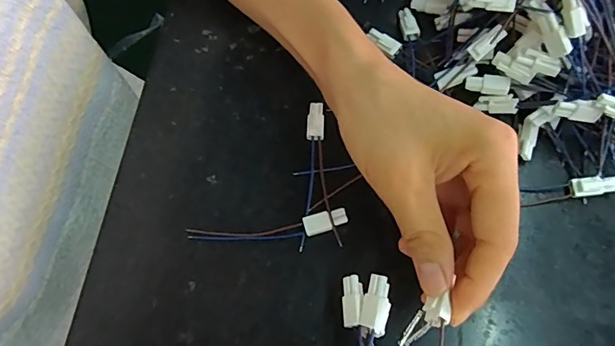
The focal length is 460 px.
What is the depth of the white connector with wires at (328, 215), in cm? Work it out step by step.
Endpoints: (322, 102), (317, 234)
Physical size ~ 8.0 cm
Size in pixels = sqrt((322 - 317)**2 + (234 - 102)**2) = 132 px
Distance from the camera = focal length * physical size / size in pixels = 460 * 8.0 / 132 = 27.9 cm
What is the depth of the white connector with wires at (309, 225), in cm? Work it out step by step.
Endpoints: (187, 232), (345, 209)
Physical size ~ 9.4 cm
Size in pixels = sqrt((345 - 187)**2 + (232 - 209)**2) = 160 px
Distance from the camera = focal length * physical size / size in pixels = 460 * 9.4 / 160 = 27.0 cm
